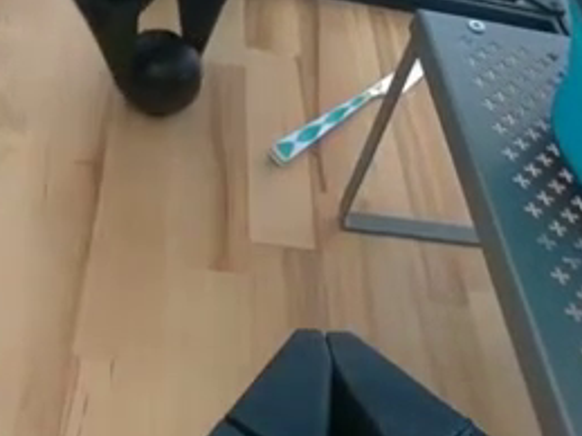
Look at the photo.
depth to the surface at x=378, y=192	499 mm.
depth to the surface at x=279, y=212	465 mm.
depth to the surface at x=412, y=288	447 mm.
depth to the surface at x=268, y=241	444 mm.
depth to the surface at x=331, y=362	92 mm.
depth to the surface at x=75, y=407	342 mm.
